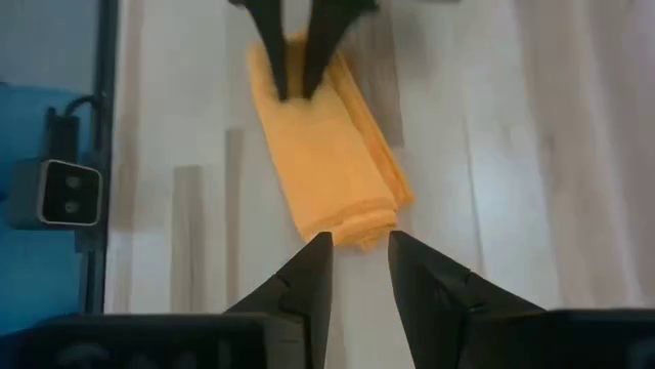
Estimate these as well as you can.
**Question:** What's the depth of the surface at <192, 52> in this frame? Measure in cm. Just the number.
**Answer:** 26.2

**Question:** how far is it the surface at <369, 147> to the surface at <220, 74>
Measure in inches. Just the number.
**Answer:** 5.2

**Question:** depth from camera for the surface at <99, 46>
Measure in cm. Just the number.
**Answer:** 27.5

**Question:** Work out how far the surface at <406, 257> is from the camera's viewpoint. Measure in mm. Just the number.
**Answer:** 86

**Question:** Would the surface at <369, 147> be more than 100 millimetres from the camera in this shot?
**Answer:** yes

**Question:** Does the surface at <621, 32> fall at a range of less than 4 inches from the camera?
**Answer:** no

